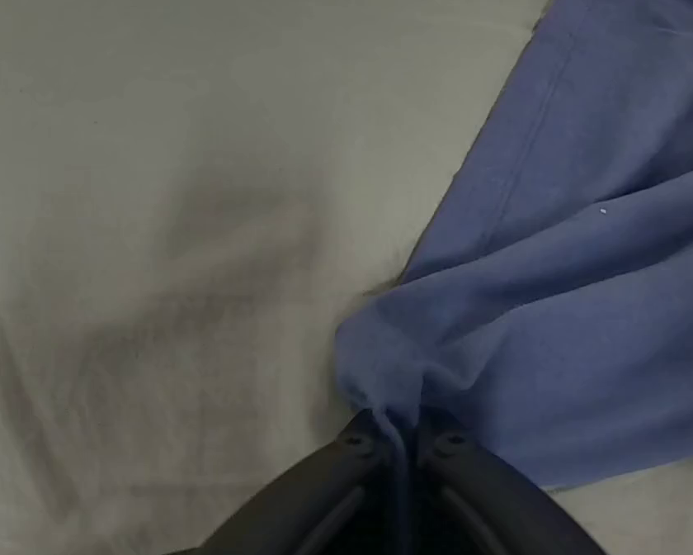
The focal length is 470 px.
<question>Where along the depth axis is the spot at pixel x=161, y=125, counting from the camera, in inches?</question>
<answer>5.6 inches</answer>
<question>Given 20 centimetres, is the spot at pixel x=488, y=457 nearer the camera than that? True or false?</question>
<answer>True</answer>
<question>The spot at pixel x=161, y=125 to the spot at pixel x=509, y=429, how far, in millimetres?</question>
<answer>143 millimetres</answer>
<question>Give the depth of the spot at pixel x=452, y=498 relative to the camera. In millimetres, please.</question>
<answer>77 millimetres</answer>
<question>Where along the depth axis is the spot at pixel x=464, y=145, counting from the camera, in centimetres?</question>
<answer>15.4 centimetres</answer>
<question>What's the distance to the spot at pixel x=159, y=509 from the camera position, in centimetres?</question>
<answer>10.8 centimetres</answer>
